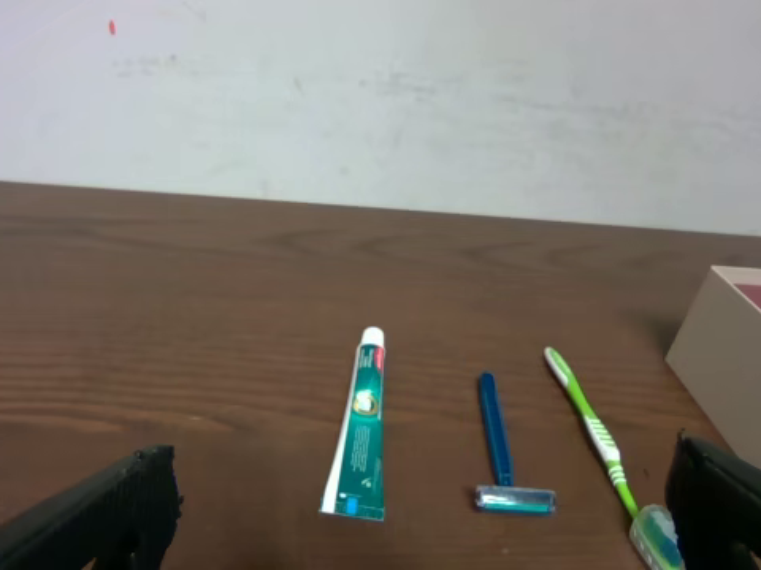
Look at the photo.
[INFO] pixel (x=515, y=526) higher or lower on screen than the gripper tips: lower
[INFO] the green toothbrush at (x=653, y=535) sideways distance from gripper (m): right by 0.125
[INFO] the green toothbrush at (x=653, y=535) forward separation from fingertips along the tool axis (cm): 10.9
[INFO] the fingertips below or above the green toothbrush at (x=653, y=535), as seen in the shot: above
